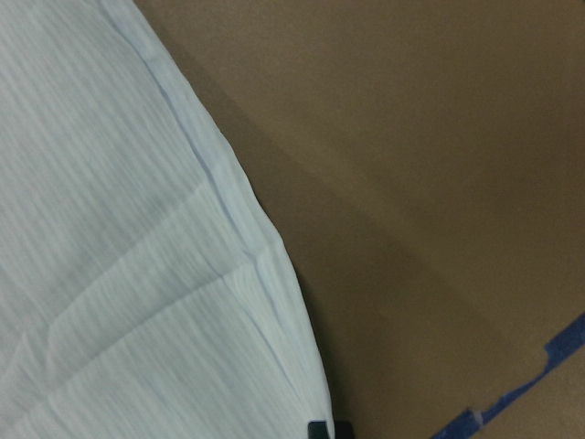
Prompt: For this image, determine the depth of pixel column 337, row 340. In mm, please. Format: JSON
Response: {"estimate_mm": 192}

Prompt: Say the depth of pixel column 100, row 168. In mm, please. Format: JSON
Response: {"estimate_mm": 207}

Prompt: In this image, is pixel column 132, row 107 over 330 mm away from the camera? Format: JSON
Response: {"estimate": false}

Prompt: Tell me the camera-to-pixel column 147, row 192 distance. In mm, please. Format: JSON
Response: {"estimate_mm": 204}

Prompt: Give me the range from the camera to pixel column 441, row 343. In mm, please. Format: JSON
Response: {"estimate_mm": 187}

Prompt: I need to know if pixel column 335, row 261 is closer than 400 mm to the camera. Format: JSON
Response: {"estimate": true}

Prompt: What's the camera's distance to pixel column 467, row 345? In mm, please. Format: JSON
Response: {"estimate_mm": 186}

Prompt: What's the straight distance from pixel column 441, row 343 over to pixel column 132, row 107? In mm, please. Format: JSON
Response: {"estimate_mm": 183}

